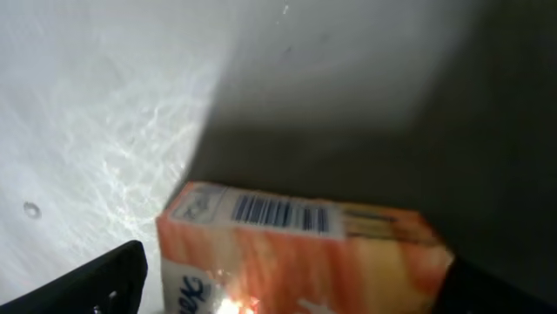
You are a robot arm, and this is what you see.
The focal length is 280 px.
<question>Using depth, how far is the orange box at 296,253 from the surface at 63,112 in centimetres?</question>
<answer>8.8</answer>
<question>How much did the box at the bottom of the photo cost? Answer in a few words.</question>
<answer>Can't tell from the photo.</answer>
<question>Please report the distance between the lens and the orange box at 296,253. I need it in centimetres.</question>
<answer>7.0</answer>
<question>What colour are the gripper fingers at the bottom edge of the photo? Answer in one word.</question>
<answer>Black</answer>
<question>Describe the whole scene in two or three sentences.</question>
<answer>An orange box with a barcode on a pale label sits at the bottom of the photo, between two dark gripper fingers. Behind it is a scuffed grey surface, with a large dark shadowy area to the right. The picture is blurry, so the print on the box is hard to read.</answer>
